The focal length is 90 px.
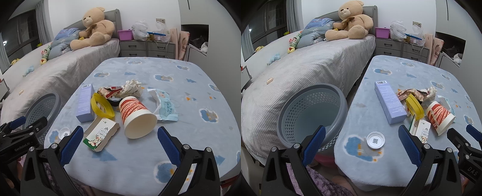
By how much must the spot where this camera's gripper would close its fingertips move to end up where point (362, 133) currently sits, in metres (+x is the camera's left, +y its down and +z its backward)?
(-0.001, 0.037, -0.082)

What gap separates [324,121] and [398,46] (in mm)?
1483

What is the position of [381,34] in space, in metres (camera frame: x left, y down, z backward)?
(-0.310, -1.083, -1.169)

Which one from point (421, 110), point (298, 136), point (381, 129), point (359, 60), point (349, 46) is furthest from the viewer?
point (359, 60)

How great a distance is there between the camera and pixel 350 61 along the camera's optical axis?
0.71m

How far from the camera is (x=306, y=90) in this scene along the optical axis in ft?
1.08

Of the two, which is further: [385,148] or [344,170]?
[385,148]

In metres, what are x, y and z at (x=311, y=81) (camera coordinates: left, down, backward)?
(0.235, -0.101, -0.382)

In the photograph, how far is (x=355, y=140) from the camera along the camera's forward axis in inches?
7.89

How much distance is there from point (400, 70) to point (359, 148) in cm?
40.4

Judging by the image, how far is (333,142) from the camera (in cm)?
20.3

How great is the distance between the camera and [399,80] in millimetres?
357

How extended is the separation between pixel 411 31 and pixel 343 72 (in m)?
1.40

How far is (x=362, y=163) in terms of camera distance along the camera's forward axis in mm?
162

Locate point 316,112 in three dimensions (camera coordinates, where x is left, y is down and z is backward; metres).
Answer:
(0.220, 0.047, -0.405)

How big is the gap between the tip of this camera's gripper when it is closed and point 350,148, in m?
0.09

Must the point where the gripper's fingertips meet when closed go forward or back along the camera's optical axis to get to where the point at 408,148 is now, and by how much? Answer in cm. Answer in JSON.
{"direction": "back", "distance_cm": 5.1}

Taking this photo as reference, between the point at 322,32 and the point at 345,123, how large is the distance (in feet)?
5.13

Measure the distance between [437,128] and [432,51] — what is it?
65.00 inches

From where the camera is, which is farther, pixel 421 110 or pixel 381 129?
pixel 381 129

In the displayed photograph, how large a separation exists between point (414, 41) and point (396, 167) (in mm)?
1653

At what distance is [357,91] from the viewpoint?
1.047ft

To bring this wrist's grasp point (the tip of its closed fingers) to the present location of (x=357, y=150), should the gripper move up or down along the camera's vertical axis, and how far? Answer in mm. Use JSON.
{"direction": "down", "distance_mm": 68}

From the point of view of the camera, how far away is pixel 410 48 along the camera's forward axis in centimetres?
116.0

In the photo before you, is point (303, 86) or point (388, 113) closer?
point (388, 113)

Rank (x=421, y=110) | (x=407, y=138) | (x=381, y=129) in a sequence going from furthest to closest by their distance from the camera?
1. (x=381, y=129)
2. (x=421, y=110)
3. (x=407, y=138)

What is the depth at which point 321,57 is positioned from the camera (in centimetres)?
45.6
